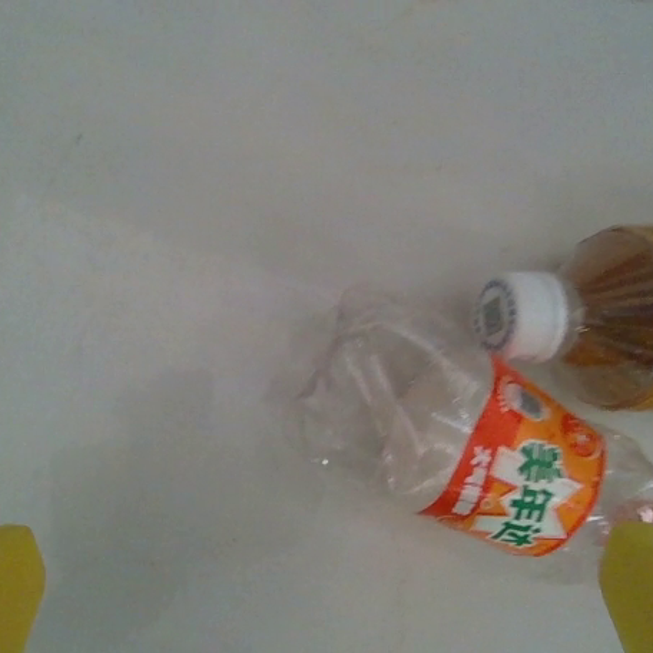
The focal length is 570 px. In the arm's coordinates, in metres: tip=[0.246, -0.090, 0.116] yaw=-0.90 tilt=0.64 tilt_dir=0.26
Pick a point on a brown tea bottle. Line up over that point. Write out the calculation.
Brown tea bottle: pixel (652, 321)
Where the gripper would land: (236, 485)
Error right in the picture ~ 0.120 m
Error up in the picture ~ 0.050 m
Picture right, in the arm's axes = (cos(yaw), sin(yaw)) = (cos(-0.90), sin(-0.90)) = (0.622, -0.783)
Picture up, in the arm's axes = (-sin(yaw), cos(yaw)) = (0.783, 0.622)
Move = error right * picture right + error up * picture up = 0.120 * (0.622, -0.783) + 0.050 * (0.783, 0.622) = (0.114, -0.063) m
Goal = tip + move = (0.246, -0.090) + (0.114, -0.063) = (0.360, -0.153) m
Distance to move = sqrt(0.114**2 + (-0.063)**2) = 0.130 m
Lined up already (within 0.02 m)? 0.130 >= 0.02, so no
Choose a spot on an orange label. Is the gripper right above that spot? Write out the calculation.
Orange label: pixel (521, 490)
Where the gripper would land: (236, 485)
Error right in the picture ~ 0.070 m
Error up in the picture ~ 0.002 m
Picture right, in the arm's axes = (cos(yaw), sin(yaw)) = (cos(-0.90), sin(-0.90)) = (0.622, -0.783)
Picture up, in the arm's axes = (-sin(yaw), cos(yaw)) = (0.783, 0.622)
Move = error right * picture right + error up * picture up = 0.070 * (0.622, -0.783) + 0.002 * (0.783, 0.622) = (0.045, -0.054) m
Goal = tip + move = (0.246, -0.090) + (0.045, -0.054) = (0.291, -0.144) m
Distance to move = sqrt(0.045**2 + (-0.054)**2) = 0.070 m
Lined up (within 0.02 m)? 0.070 >= 0.02, so no
